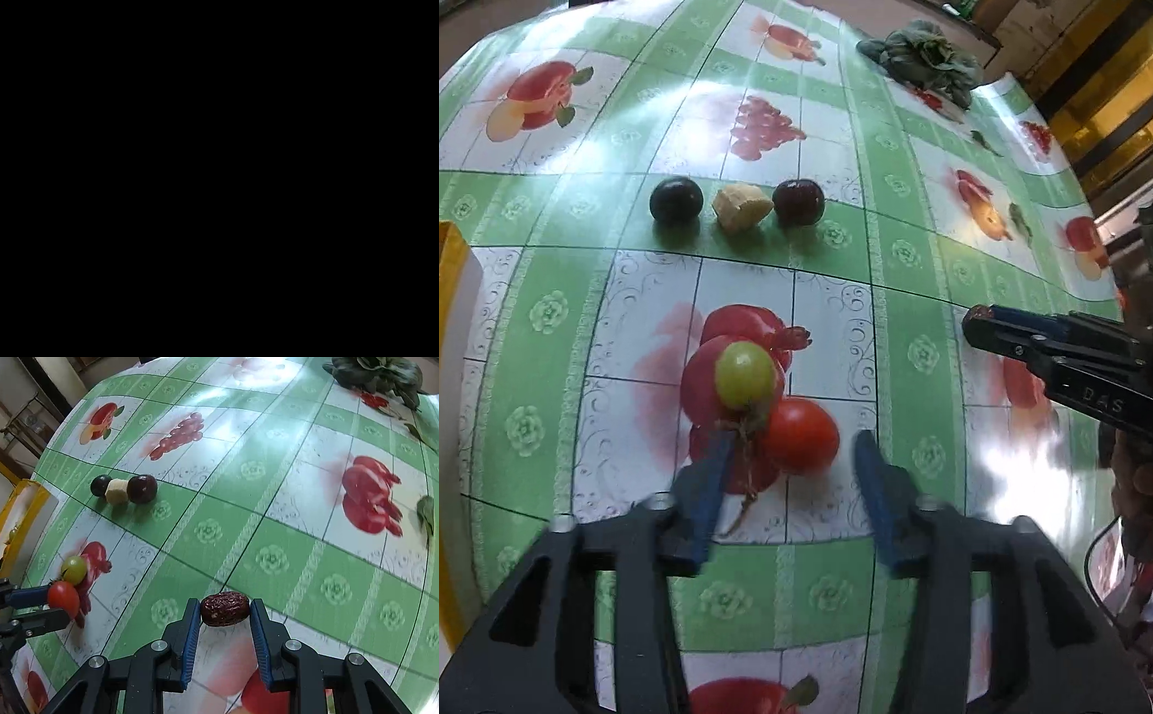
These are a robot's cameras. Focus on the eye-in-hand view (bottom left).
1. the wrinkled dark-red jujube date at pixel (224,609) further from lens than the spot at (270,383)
no
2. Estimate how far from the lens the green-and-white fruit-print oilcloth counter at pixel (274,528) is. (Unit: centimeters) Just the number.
15.1
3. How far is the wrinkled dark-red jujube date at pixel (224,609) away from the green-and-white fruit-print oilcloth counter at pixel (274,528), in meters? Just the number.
0.071
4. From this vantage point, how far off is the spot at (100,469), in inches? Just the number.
9.9
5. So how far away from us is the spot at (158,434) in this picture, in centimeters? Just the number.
24.6
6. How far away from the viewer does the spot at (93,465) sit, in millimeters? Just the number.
266
